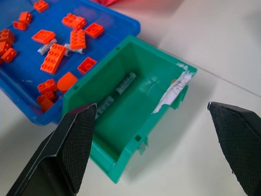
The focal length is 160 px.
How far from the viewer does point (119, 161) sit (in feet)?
0.603

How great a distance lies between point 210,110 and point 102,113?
0.198 meters

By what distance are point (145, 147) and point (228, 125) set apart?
17.3 cm

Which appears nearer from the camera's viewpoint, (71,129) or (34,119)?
(71,129)

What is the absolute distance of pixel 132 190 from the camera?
215mm

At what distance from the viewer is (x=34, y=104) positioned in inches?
10.99

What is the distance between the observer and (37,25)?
407 mm

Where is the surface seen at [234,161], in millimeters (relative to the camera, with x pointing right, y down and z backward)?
(51, 31, -77)

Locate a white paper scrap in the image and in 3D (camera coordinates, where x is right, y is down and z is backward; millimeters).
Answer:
(173, 92), at (57, -7, -208)

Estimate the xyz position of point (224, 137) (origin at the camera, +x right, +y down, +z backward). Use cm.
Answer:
(5.2, 2.2, -8.6)

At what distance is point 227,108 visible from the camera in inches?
3.31

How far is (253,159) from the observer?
2.53 inches

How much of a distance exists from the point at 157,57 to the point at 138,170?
0.165 meters

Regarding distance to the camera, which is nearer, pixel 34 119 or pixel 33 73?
pixel 34 119

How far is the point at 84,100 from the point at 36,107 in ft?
0.323

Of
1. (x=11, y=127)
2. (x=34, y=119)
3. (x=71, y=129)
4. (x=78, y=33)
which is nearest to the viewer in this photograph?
(x=71, y=129)

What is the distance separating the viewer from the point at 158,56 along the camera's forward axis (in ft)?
0.759

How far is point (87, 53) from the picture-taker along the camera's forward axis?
0.338 metres
